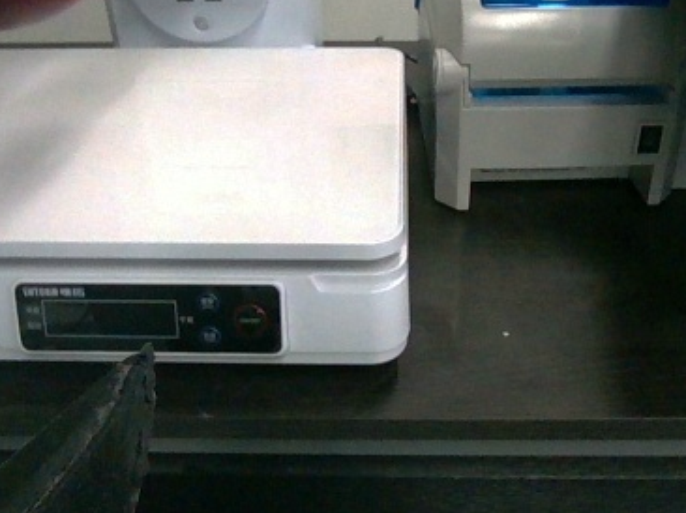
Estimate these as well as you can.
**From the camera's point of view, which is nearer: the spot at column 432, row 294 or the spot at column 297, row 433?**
The spot at column 297, row 433.

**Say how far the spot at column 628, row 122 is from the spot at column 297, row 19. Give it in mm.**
~309 mm.

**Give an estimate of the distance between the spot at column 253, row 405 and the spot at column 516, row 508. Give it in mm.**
~154 mm.

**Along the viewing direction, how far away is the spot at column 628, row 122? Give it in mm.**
~505 mm.

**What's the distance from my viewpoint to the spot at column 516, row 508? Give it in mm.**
~418 mm.

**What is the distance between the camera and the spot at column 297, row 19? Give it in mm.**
~664 mm.

